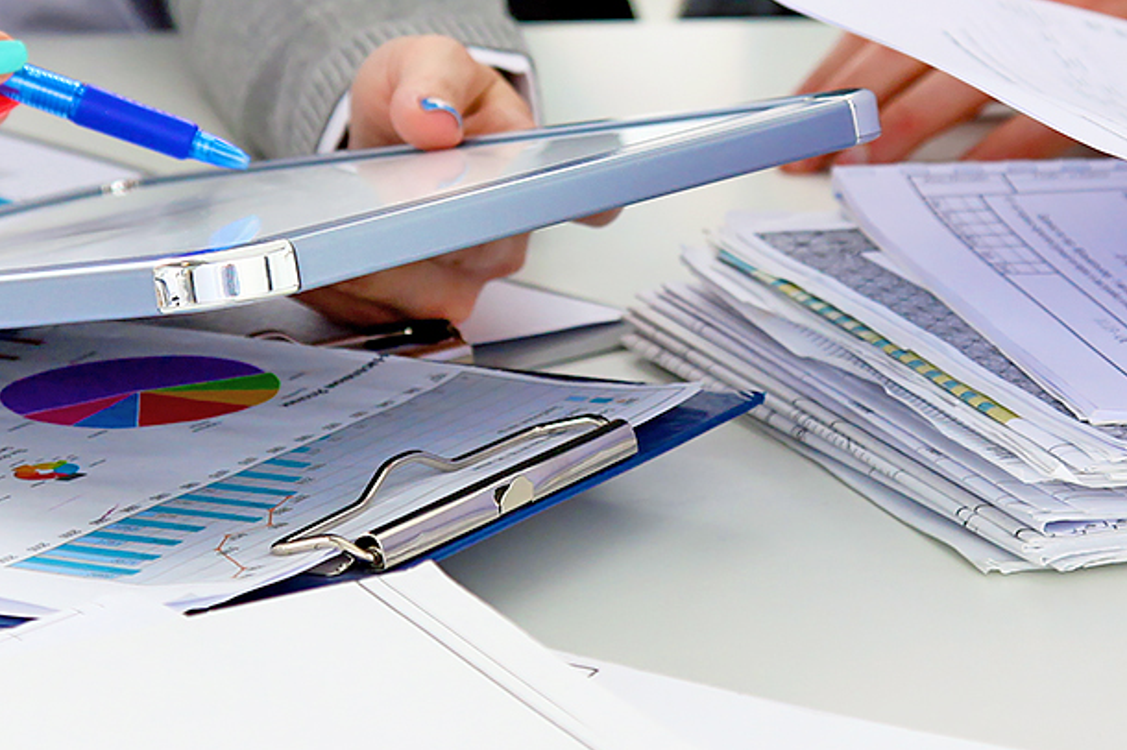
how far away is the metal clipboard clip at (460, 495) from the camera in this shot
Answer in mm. 635
